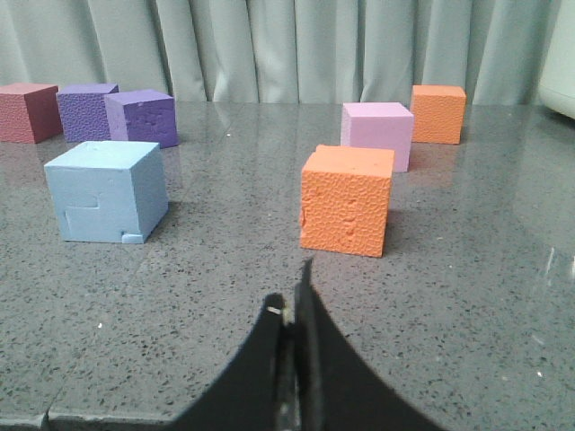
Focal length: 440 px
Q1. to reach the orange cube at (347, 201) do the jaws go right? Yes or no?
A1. Yes

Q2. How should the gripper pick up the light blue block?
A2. Grip it gently by two opposite sides

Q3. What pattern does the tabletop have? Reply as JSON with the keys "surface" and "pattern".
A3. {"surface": "tabletop", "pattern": "speckled"}

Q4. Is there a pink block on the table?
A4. Yes, there is

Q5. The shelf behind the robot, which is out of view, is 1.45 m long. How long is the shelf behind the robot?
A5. 1.45 m

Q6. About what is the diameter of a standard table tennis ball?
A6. About 40 mm

